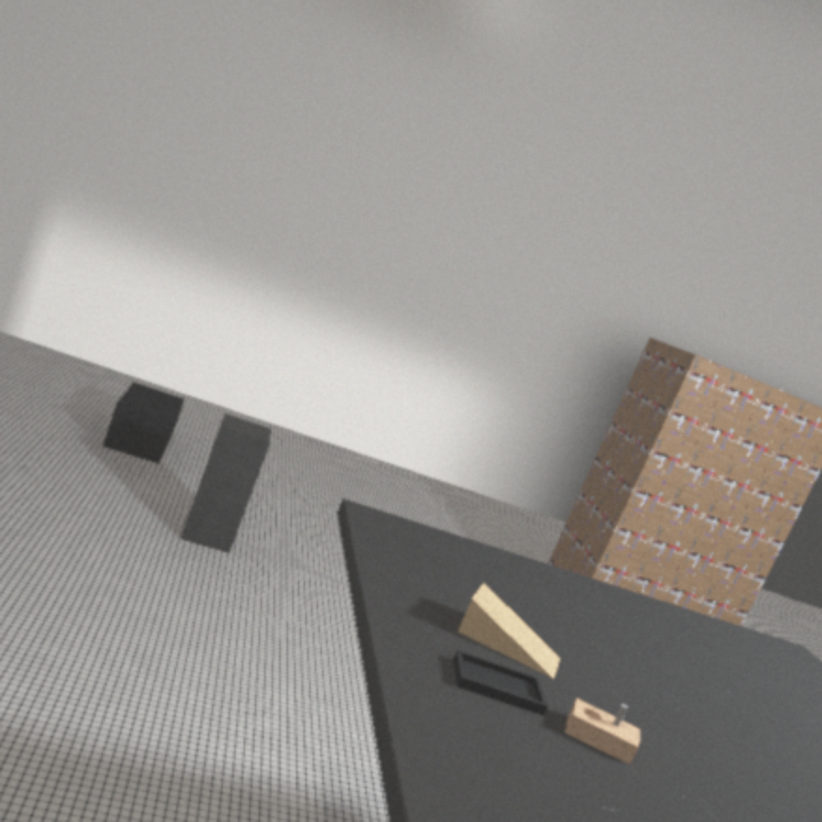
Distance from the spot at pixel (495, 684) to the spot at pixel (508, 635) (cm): 11
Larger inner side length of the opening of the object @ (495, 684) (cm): 10
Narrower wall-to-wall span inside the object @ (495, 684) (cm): 6
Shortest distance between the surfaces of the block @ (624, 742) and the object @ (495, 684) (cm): 3
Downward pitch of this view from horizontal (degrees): 10
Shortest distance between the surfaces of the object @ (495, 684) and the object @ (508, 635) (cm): 5
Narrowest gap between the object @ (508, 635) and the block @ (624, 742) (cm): 8
